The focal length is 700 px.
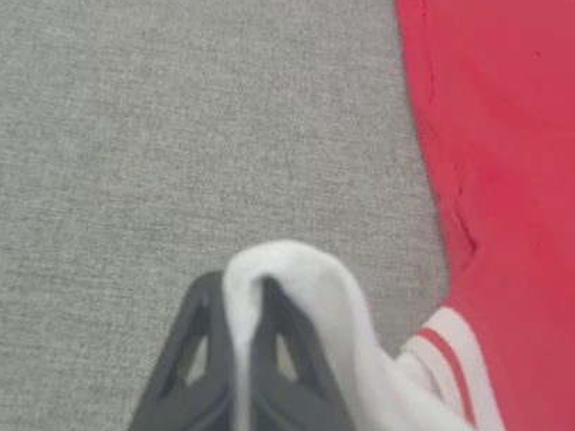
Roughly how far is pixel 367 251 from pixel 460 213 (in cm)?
3.2

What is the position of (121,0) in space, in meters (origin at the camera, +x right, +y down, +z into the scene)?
(-0.061, -0.080, 0.259)

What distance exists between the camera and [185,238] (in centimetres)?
18.6

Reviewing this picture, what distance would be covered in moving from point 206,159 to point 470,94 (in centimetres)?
10.0

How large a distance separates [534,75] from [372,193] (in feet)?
0.312

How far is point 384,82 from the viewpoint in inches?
9.73

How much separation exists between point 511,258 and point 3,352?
0.436ft

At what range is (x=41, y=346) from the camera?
0.158 meters

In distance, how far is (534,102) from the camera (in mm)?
248

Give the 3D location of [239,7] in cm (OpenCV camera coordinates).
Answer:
(-1.8, -8.0, 26.8)

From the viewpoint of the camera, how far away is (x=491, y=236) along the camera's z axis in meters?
0.197

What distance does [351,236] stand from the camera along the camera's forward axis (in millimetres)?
196

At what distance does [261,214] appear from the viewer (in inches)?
7.71

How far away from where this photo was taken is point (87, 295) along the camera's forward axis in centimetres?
16.9

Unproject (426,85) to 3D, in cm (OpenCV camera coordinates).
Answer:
(4.8, -4.5, 24.4)

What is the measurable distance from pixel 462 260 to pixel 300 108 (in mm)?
75

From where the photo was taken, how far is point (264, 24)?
0.261 metres
